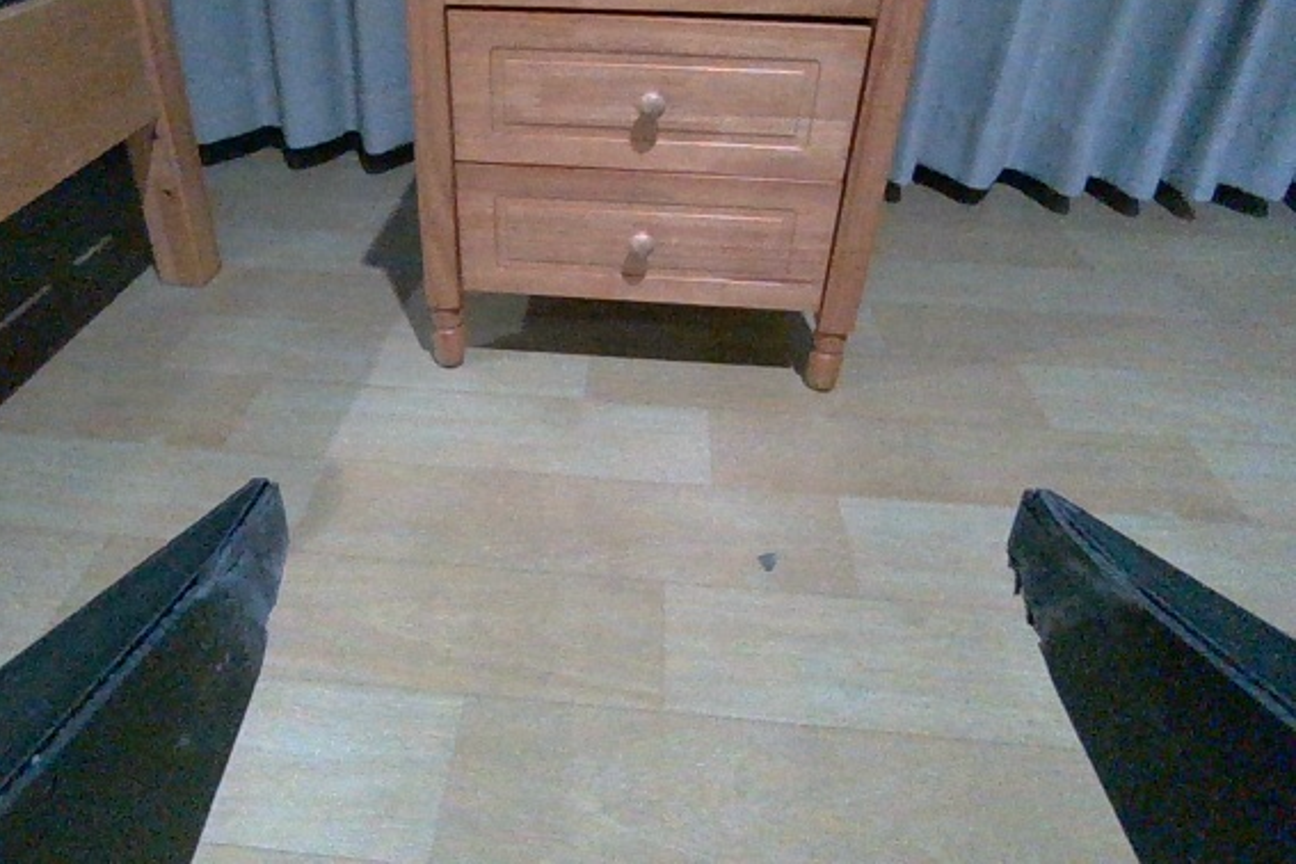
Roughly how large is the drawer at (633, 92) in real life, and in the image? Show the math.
Real span ≈ 35.9 cm
Edge pixels: (452, 84), (856, 103)
Span in the image = sqrt((856 - 452)^2 + (103 - 84)^2) = 404 px
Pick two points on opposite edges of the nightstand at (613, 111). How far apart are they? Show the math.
Real span ≈ 42.4 cm
Edge pixels: (415, 98), (897, 130)
Span in the image = sqrt((897 - 415)^2 + (130 - 98)^2) = 483 px
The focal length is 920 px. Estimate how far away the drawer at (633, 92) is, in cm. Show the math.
Depth = focal length * real span / span in the image = 920 * 35.9 / 404 = 81.8 cm
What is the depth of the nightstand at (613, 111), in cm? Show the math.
Depth = focal length * real span / span in the image = 920 * 42.4 / 483 = 80.8 cm
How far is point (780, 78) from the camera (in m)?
0.79
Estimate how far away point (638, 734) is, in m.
0.62
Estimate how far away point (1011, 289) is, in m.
1.15
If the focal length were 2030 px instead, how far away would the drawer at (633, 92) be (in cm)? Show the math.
Depth = focal length * real span / span in the image = 2030 * 35.9 / 404 = 180.4 cm
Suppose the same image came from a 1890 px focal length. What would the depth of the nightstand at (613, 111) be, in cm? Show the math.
Depth = focal length * real span / span in the image = 1890 * 42.4 / 483 = 165.9 cm
